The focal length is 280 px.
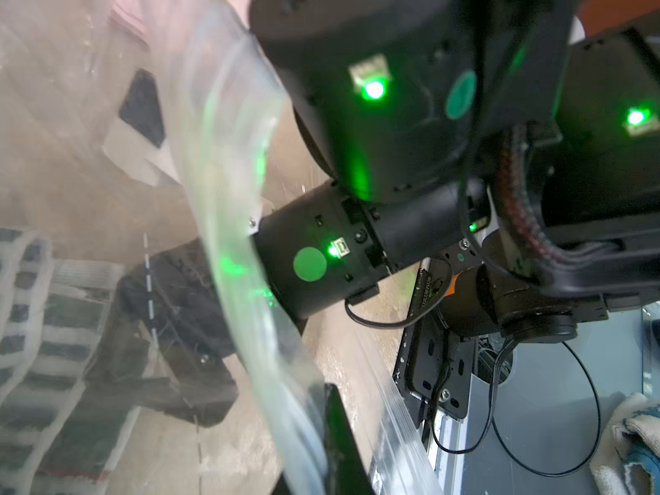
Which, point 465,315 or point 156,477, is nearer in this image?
point 156,477

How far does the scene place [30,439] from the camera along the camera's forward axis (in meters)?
0.157

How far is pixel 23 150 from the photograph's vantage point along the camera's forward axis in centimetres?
20.6

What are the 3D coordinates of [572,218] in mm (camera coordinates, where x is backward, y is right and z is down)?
(-97, 83, -10)

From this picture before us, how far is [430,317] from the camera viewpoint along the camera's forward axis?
1.002 ft

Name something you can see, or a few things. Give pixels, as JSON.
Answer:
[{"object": "bag", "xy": [224, 150]}]

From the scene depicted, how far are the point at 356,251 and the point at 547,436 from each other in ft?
1.206

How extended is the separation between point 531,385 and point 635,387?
9.45 inches

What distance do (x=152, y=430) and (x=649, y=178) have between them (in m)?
0.270

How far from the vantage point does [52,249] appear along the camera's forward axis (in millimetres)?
190

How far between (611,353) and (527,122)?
55.9 cm

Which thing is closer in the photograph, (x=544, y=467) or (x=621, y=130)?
(x=621, y=130)

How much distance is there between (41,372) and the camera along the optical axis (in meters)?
0.166

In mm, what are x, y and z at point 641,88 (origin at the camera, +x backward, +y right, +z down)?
(-88, 98, -47)

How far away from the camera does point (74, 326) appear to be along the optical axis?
0.180 meters

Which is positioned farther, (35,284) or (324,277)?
(35,284)

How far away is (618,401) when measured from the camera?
0.400 m

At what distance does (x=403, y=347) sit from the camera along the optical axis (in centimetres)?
28.8
